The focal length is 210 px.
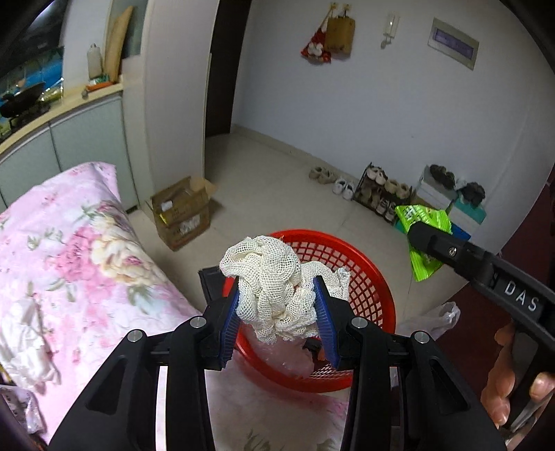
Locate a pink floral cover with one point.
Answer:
(69, 250)

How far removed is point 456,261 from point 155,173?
40.65 inches

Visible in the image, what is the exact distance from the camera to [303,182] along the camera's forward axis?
5.515ft

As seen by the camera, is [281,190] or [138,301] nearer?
[138,301]

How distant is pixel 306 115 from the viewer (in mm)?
1708

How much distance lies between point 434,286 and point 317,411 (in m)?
1.473

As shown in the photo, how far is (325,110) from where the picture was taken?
5.196 feet

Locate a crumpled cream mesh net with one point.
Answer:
(271, 288)

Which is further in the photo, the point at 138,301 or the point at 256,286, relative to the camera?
the point at 138,301

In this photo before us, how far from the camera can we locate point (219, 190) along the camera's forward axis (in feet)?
4.618

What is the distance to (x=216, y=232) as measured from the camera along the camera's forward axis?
1.143m

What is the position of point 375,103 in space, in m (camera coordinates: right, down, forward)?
(0.758, -0.981, 1.314)

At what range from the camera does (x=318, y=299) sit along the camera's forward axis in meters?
0.100

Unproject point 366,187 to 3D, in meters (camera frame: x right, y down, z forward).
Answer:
(0.695, -0.332, 1.540)

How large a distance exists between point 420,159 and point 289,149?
3.980ft

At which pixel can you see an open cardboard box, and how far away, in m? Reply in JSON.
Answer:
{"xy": [180, 212], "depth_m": 0.906}

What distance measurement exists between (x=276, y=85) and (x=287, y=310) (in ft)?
6.882

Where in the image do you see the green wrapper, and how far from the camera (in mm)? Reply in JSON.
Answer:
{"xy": [425, 266], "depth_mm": 125}

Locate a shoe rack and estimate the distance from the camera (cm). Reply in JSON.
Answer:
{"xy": [382, 191], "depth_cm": 146.2}

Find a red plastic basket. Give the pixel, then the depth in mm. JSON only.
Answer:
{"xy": [364, 278], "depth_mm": 281}

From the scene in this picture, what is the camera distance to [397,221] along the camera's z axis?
1.470 metres

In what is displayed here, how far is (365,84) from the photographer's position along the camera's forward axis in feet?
4.140

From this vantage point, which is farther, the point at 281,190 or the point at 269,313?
the point at 281,190
